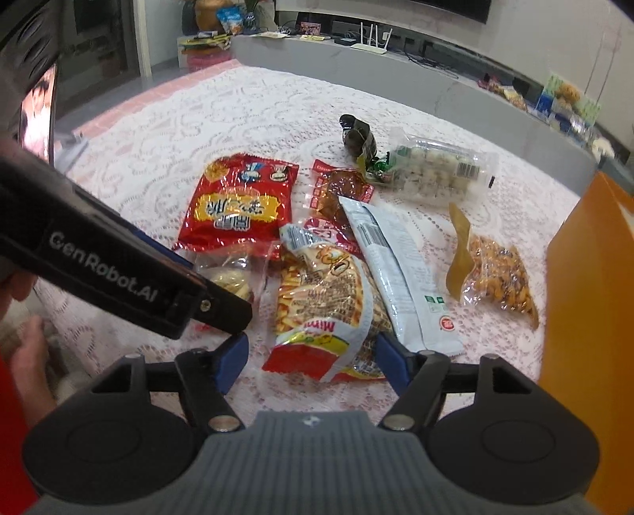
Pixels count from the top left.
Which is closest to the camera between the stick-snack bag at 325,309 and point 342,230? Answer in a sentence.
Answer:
Of point 342,230 and the stick-snack bag at 325,309, the one nearer the lens is the stick-snack bag at 325,309.
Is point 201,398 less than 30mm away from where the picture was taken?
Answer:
no
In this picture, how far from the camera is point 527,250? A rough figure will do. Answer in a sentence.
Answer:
From where the picture was taken, point 527,250 is about 26cm away.
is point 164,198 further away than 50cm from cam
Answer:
no
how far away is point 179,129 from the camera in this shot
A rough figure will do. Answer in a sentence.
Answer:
The estimated depth of point 179,129 from the camera is 35cm.
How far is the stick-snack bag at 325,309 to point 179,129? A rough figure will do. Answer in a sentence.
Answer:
The distance from the stick-snack bag at 325,309 to point 179,129 is 35cm.
